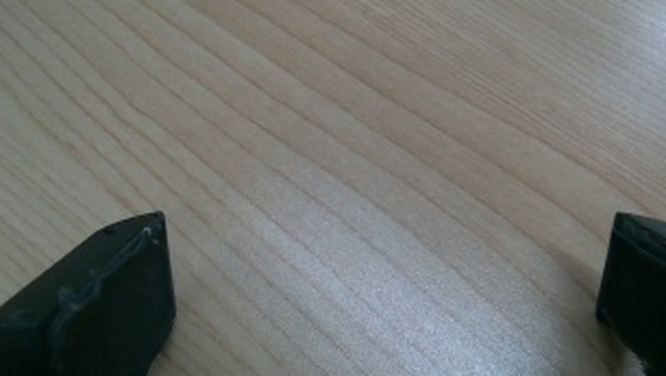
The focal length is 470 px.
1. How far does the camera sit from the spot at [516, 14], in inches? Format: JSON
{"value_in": 6}
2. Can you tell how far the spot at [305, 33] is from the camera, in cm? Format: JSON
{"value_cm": 14}
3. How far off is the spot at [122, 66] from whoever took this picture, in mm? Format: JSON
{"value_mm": 134}
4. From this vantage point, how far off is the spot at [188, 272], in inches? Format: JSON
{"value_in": 4}
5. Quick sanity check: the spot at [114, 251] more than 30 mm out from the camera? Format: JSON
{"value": true}
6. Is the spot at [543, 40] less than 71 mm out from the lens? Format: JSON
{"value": false}
